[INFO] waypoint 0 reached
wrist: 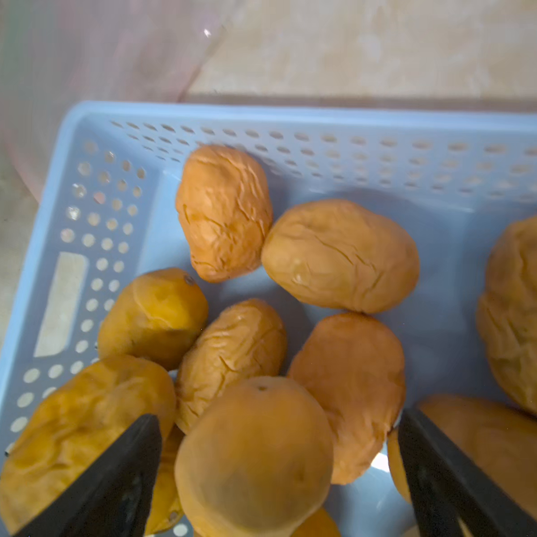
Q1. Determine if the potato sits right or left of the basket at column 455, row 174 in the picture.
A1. Left.

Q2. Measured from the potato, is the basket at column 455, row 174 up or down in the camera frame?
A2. Up.

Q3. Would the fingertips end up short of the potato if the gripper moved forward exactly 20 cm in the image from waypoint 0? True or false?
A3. False.

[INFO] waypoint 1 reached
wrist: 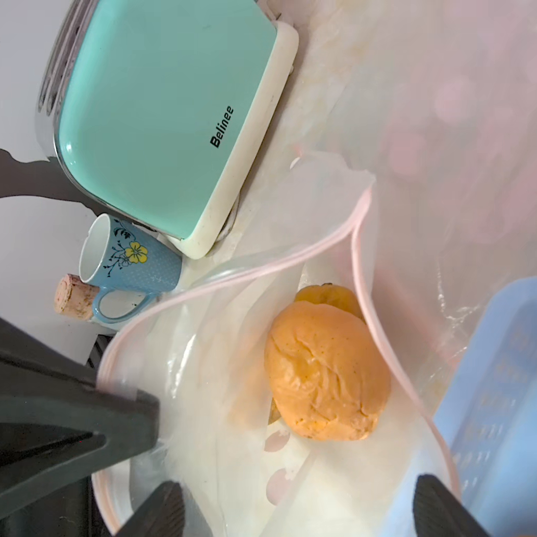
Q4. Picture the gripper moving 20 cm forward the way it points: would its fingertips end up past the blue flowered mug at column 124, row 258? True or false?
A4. False.

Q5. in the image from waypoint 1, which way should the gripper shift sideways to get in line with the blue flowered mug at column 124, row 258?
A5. Left.

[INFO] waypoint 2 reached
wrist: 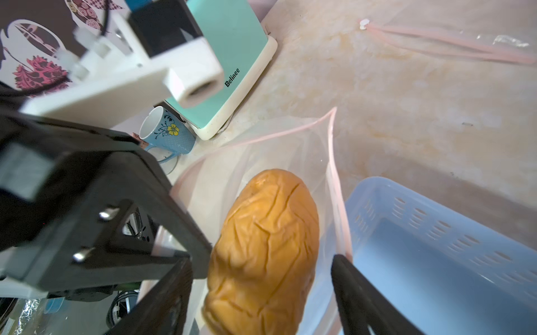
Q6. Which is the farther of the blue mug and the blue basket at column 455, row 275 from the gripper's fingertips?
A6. The blue mug.

